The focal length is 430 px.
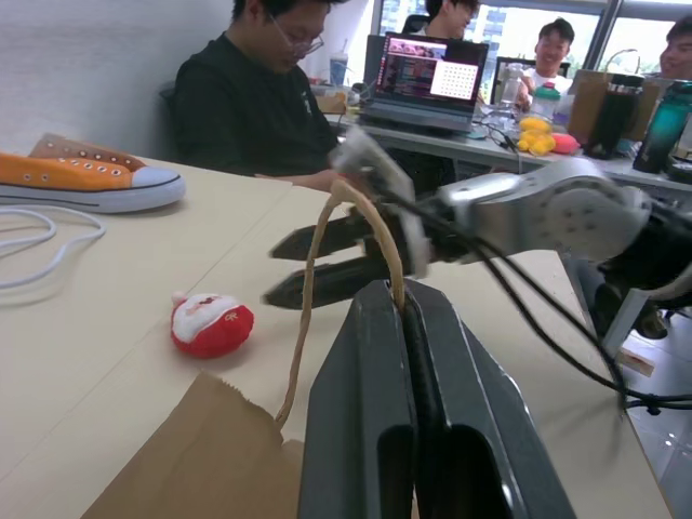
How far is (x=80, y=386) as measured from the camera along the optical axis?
11.91 inches

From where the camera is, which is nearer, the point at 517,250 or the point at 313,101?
the point at 517,250

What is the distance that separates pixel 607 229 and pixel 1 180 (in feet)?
2.128

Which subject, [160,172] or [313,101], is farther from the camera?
[313,101]

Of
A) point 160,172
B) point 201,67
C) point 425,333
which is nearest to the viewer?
point 425,333

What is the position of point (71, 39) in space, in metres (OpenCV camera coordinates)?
(-0.453, -0.369, 0.694)

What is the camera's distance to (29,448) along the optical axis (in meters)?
0.258

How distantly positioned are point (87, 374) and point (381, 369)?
325 millimetres

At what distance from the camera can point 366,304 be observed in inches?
3.16

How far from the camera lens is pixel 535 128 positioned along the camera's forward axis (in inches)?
45.14

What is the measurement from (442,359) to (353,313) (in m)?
0.020

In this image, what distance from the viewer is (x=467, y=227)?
295 mm

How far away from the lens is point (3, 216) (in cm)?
47.5

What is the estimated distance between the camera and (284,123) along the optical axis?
39.24 inches

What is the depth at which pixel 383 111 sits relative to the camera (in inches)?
48.10

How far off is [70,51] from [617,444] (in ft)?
2.977

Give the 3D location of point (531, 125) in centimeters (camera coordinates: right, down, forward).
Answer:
(50.8, -37.3, 115.4)

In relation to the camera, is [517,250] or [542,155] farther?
[542,155]

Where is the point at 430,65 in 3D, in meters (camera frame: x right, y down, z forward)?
(0.246, -0.569, 1.219)

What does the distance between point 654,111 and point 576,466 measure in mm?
1093

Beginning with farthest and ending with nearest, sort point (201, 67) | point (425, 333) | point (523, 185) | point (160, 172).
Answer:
point (201, 67) → point (160, 172) → point (523, 185) → point (425, 333)

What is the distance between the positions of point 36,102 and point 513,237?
748 millimetres

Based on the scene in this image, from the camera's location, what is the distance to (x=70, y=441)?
0.265 m
